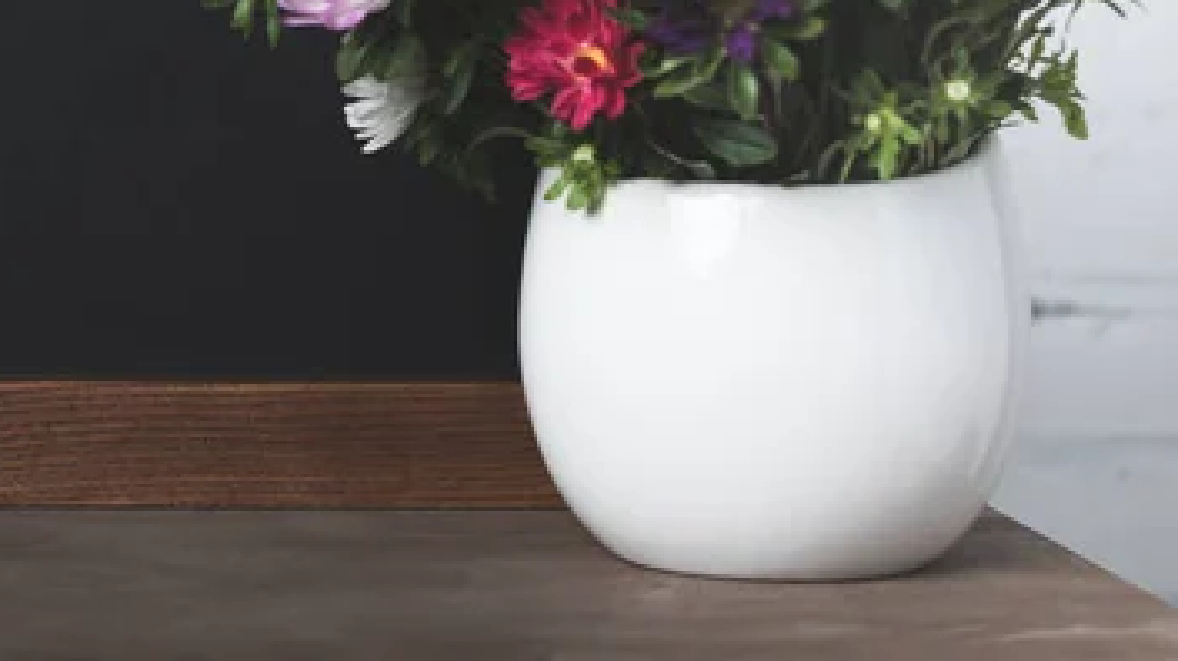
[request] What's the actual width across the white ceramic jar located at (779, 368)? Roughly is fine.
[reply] About 14 centimetres.
